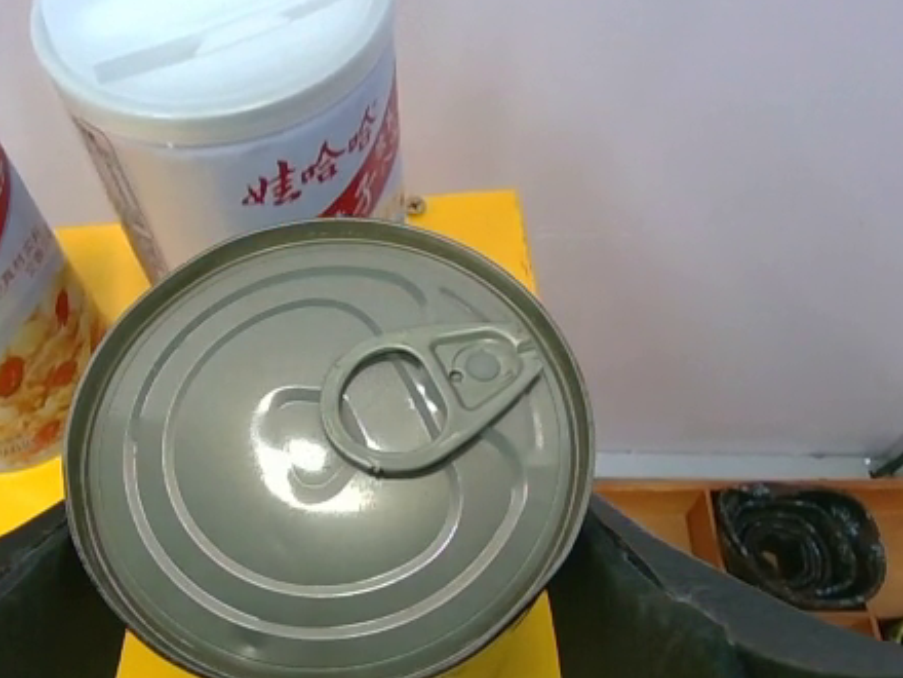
Question: how wide would u say the green can at 331,436 is
Answer: 2.8 inches.

Question: Compare the depth of the white-lidded can at 212,35 and the green can at 331,436. Which is farther?
Answer: The white-lidded can.

Question: Based on this photo, what's the distance between the white-lidded can at 212,35 and the green can at 331,436?
Answer: 3.0 inches.

